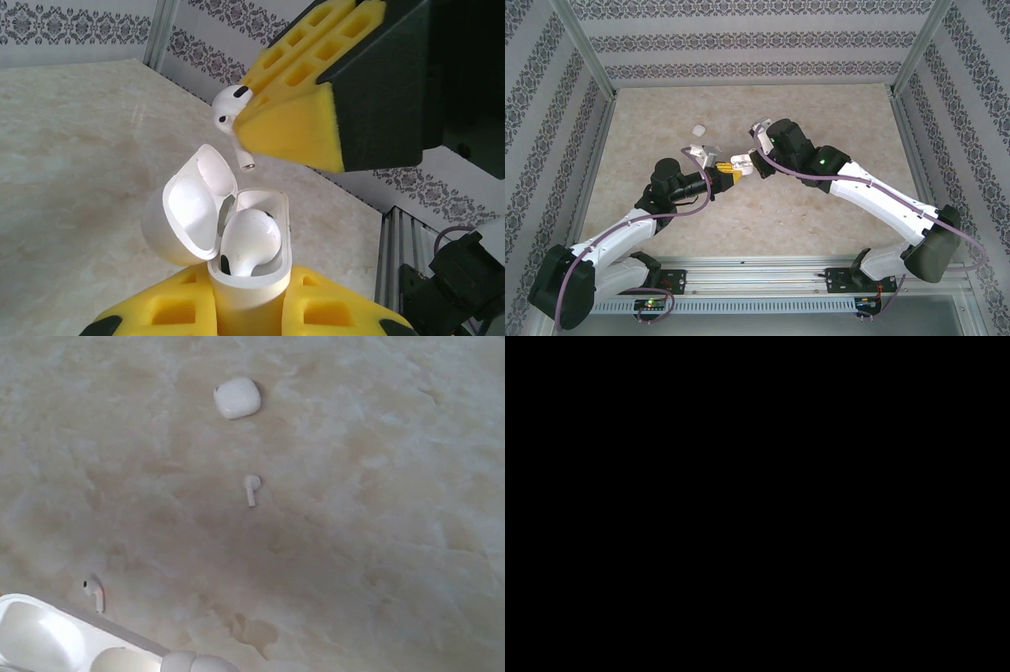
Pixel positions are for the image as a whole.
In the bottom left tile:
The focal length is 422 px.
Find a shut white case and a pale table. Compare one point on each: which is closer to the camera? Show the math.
Shut white case: at (237, 398), depth ≈ 42.9 cm
Pale table: at (379, 514), depth ≈ 37.9 cm
Compare the depths: 37.9 < 42.9
Answer: pale table
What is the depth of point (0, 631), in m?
0.110
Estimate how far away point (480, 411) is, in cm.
41.4
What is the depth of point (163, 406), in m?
0.460
